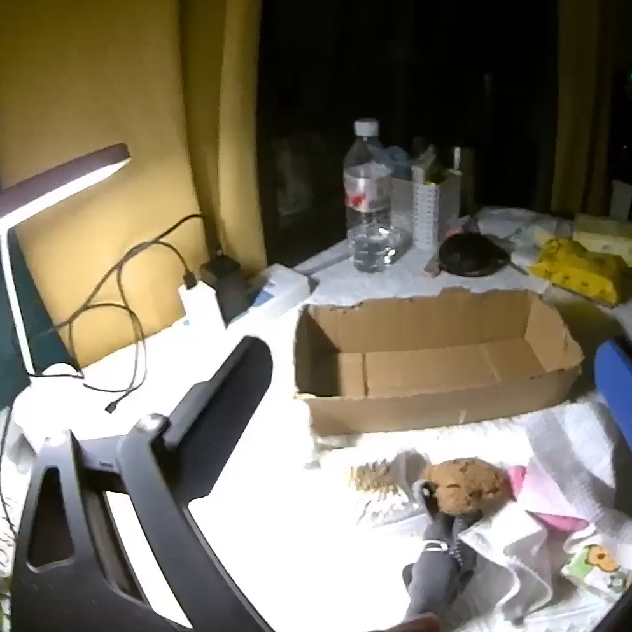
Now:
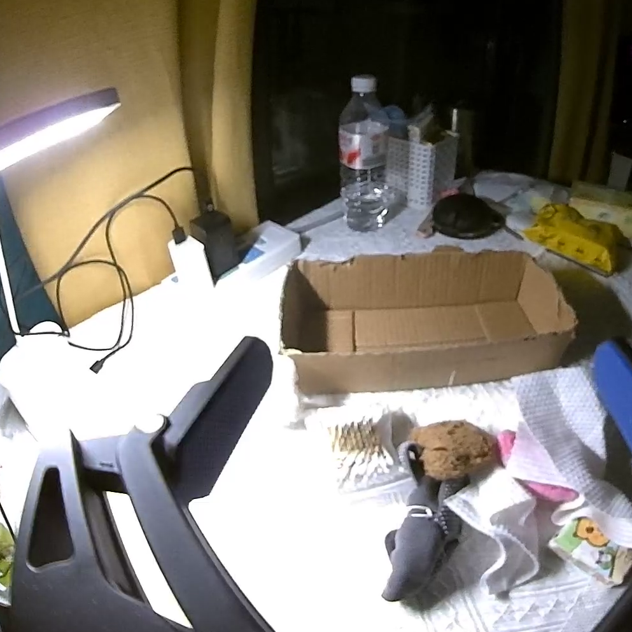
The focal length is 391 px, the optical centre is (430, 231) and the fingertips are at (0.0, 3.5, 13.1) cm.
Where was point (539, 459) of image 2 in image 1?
[549, 492]
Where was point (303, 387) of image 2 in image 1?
[318, 430]
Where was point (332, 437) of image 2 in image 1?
[348, 477]
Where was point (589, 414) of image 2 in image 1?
[596, 447]
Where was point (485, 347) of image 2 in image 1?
[494, 387]
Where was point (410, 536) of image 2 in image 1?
[427, 569]
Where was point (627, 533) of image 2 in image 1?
out of view
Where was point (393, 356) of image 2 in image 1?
[404, 398]
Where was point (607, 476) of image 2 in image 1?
[616, 504]
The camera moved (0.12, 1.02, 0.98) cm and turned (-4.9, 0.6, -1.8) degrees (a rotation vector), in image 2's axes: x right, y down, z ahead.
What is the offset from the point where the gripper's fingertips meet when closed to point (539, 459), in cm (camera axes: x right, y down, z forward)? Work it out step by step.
Match in image 1: (549, 492)
Lens distortion: too large to triangulate
Estimated depth ~ 22.8 cm
Right of the camera ~ 7.5 cm
Down from the camera ~ 15.7 cm
Offset = (right, down, depth) - fingertips = (7.5, 15.7, 22.8) - (0.0, 3.5, 13.1) = (7.5, 12.2, 9.7) cm
If I closed now, would that point be between the fingertips? no
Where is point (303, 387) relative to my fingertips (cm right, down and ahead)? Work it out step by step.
Match in image 1: (318, 430)
Lens distortion: too large to triangulate
Estimated depth ~ 30.7 cm
Right of the camera ~ -11.0 cm
Down from the camera ~ 13.6 cm
Offset = (right, down, depth) - fingertips = (-11.0, 13.6, 30.7) - (0.0, 3.5, 13.1) = (-11.0, 10.1, 17.6) cm
If I closed now, would that point be between the fingertips? no
